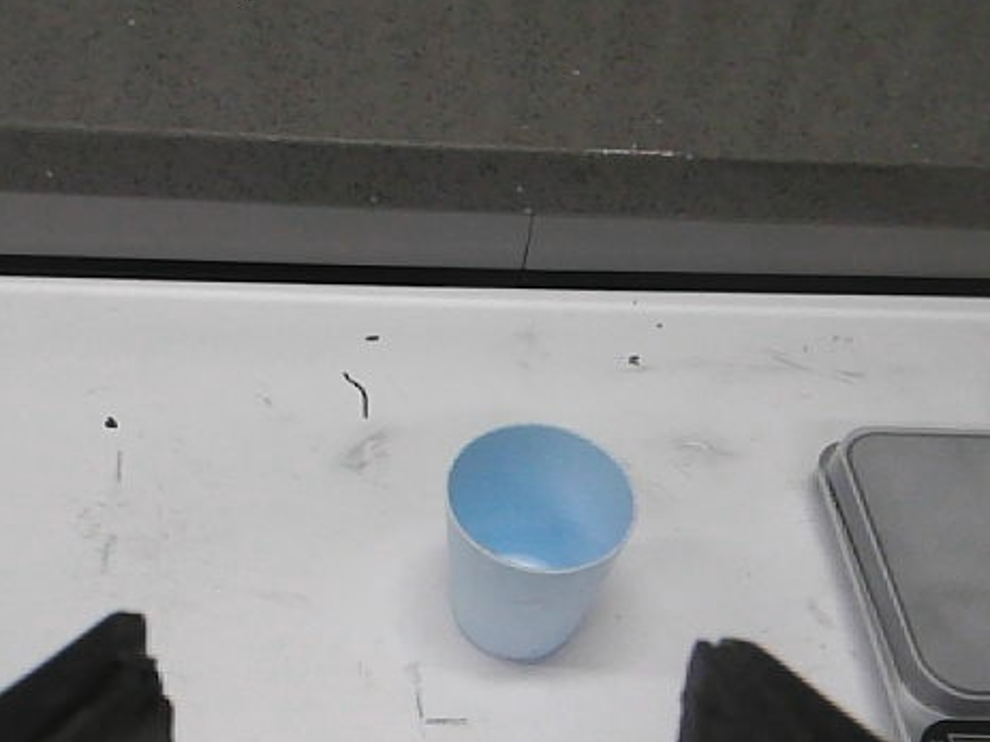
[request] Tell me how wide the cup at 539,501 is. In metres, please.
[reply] 0.069 metres.
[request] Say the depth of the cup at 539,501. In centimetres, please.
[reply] 46.0 centimetres.
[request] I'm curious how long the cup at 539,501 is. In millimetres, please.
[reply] 99 millimetres.
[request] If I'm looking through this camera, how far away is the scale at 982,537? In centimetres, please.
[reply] 46.8 centimetres.
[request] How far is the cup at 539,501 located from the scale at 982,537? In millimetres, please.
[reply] 197 millimetres.
